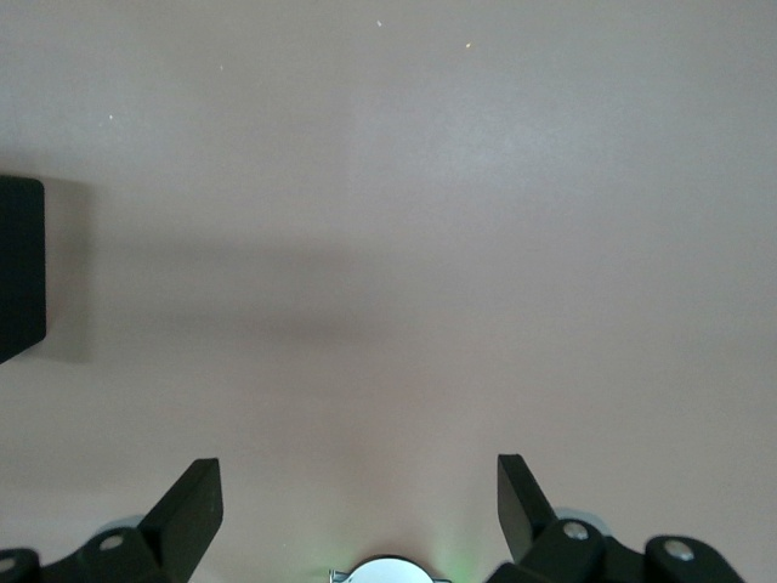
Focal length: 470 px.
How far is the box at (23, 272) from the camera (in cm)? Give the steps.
Physical size ≈ 22.6 cm
Endpoints: (23, 177), (23, 350)
Apparent size = 350 − 177 = 173 px
Distance = focal length × physical size ÷ apparent size = 470 × 22.6 ÷ 173 = 61.4 cm
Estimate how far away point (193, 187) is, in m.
0.605
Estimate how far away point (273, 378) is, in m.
0.662
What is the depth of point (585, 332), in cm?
63.0
